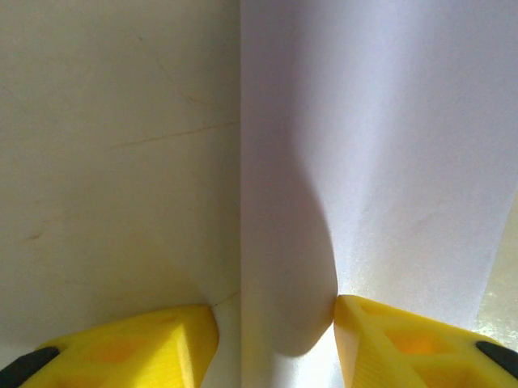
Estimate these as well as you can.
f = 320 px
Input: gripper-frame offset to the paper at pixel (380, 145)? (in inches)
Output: Measured from the fingertips in the gripper frame, the paper at pixel (380, 145) lies 1.1 inches to the right, 1.9 inches up and 0.3 inches forward.
